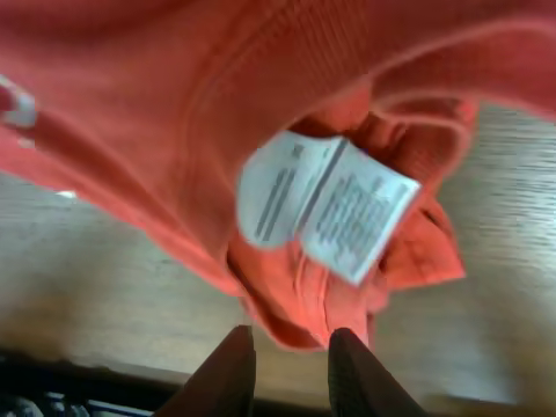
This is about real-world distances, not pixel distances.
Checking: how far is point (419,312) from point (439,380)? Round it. 5cm.
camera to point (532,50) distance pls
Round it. 11cm.
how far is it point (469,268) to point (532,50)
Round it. 10cm.
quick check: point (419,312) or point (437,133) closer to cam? Point (437,133).
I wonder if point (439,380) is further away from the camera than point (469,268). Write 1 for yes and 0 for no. 1
